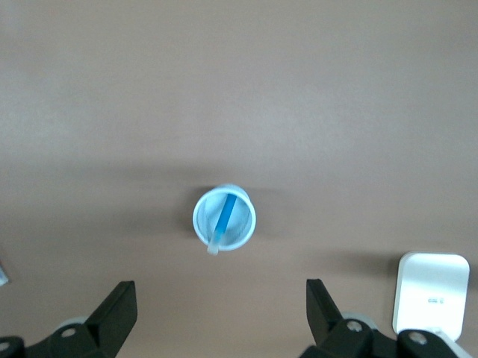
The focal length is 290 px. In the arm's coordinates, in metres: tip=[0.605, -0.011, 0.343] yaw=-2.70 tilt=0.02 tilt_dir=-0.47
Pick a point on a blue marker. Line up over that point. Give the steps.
Blue marker: at (213, 246)
Spot straight below the gripper: (234, 198)
Offset right in the picture ≈ -0.030 m
Offset up in the picture ≈ -0.058 m
Picture right, in the arm's axes = (cos(yaw), sin(yaw)) = (cos(-2.70), sin(-2.70)) = (-0.904, -0.427)
Picture up, in the arm's axes = (-sin(yaw), cos(yaw)) = (0.427, -0.904)
Move = offset right * picture right + offset up * picture up = -0.030 * (-0.904, -0.427) + (-0.058) * (0.427, -0.904) = (0.002, 0.065) m
Target = tip + move = (0.605, -0.011) + (0.002, 0.065) = (0.607, 0.054) m
Length of the move = sqrt(0.002^2 + 0.065^2) = 0.065 m
Lined up to begin with (within 0.02 m)? 0.065 >= 0.02, so no
